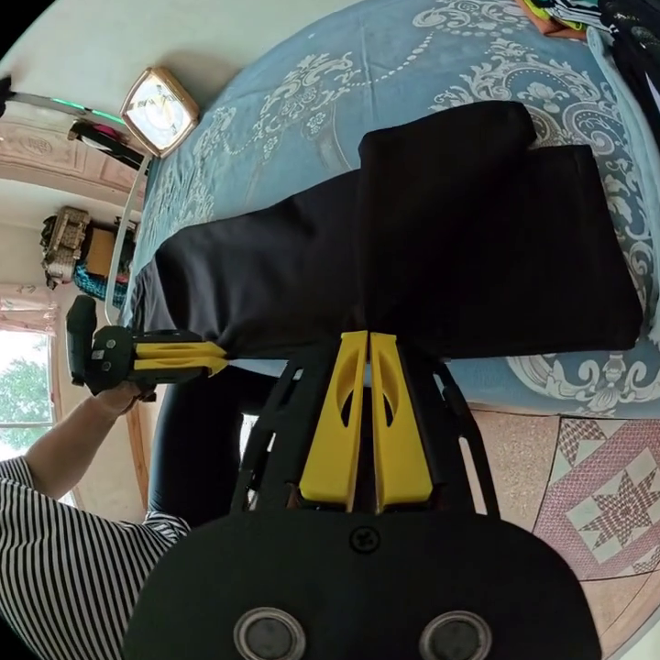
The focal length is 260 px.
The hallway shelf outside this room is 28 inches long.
Using depth, how far is point 535,357 from the blue bed at pixel 307,115? -> 59.7 centimetres.
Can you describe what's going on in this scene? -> Someone in a striped top is using hand-held grippers with yellow fingers to handle a black garment laid on a bed. The bed has a blue cover with white ornate patterns, and more clothes are piled at its far corner. A window lets in daylight on the left, and a star-patterned quilt or rug lies at the lower right.
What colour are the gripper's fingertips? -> Bright yellow
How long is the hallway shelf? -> 28 inches
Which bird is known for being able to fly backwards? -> The hummingbird
Compare the depth of the blue bed at pixel 307,115 and point 170,150; which is closer to the camera? -> The blue bed at pixel 307,115.
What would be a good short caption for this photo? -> A person uses yellow-fingered grippers to handle a black garment on a blue patterned bed.
